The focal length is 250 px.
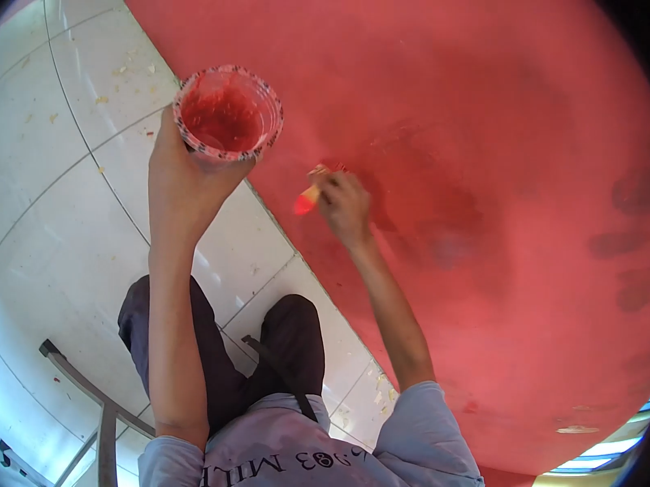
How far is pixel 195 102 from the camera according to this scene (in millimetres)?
178

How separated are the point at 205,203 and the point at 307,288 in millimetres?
631

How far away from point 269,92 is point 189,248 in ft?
0.506

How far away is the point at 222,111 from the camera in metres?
0.217

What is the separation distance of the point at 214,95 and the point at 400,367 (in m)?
0.435

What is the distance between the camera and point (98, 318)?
1.253 ft

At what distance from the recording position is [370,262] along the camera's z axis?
1.263 feet

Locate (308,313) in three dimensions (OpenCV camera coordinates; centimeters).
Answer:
(-4.1, 18.9, 65.4)

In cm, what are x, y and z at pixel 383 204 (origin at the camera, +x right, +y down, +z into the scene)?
(11.3, -7.5, 46.8)

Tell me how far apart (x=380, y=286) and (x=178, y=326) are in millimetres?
286

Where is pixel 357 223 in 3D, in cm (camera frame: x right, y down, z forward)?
(5.0, -3.1, 38.5)

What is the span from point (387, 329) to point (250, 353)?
0.456 metres

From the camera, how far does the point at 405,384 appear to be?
334mm

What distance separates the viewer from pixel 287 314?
594mm

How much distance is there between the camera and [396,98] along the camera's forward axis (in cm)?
30.9

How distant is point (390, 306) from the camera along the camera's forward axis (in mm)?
362

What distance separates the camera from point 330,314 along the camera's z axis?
0.837 metres

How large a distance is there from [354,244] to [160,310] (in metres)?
0.290
